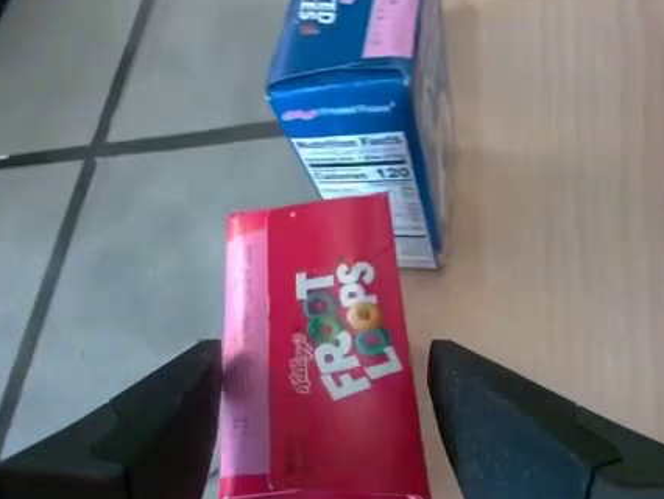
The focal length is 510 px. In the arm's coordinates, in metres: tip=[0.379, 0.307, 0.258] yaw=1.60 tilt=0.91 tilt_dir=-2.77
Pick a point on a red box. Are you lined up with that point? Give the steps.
Red box: pixel (323, 365)
Going straight down, the gripper lands at: (333, 365)
Error right in the picture ≈ 0.001 m
Error up in the picture ≈ -0.003 m
Picture right, in the arm's axes = (cos(yaw), sin(yaw)) = (cos(1.60), sin(1.60)) = (-0.029, 1.000)
Picture up, in the arm's axes = (-sin(yaw), cos(yaw)) = (-1.000, -0.029)
Move = error right × picture right + error up × picture up = 0.001 × (-0.029, 1.000) + (-0.003) × (-1.000, -0.029) = (0.003, 0.001) m
Goal = tip + move = (0.379, 0.307) + (0.003, 0.001) = (0.382, 0.308) m
Distance to move = √(0.003² + 0.001²) = 0.003 m
Lined up (within 0.02 m)? 0.003 < 0.02, so yes
